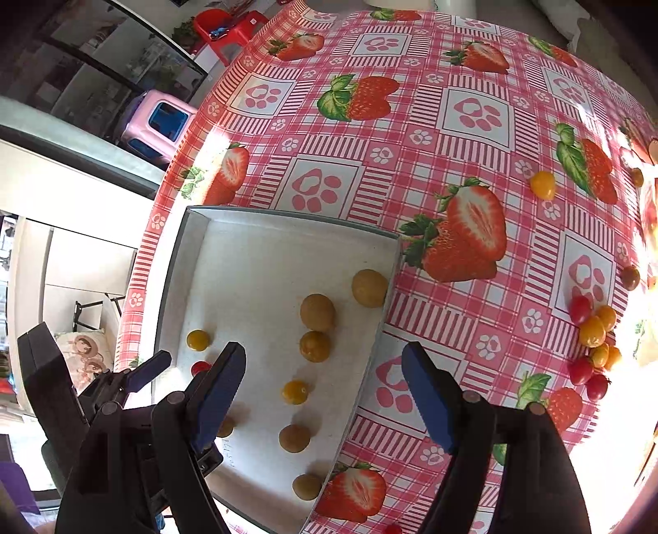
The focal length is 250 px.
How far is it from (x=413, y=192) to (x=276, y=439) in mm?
239

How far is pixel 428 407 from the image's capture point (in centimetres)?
7.9

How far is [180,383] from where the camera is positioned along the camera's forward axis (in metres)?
0.239

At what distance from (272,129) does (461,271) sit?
0.244 meters

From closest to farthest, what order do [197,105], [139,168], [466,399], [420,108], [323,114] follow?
[466,399] → [420,108] → [323,114] → [139,168] → [197,105]

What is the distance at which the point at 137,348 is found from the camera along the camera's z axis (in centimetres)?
24.8

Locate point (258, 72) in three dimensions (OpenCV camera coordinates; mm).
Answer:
(-88, -282, 249)

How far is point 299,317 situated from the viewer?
0.198 metres

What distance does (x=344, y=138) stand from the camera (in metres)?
0.211

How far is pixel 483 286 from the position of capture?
0.507 ft

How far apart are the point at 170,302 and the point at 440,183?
277mm

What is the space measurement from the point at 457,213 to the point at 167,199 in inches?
11.22

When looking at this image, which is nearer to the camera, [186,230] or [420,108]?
[420,108]

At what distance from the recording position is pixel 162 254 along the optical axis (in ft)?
0.814

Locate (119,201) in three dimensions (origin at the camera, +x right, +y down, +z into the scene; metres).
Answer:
(-1.044, -0.405, 0.943)

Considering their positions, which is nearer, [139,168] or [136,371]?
[136,371]

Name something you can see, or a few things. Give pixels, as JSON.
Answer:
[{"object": "single yellow tomato", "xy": [543, 185]}]

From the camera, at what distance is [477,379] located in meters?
0.146
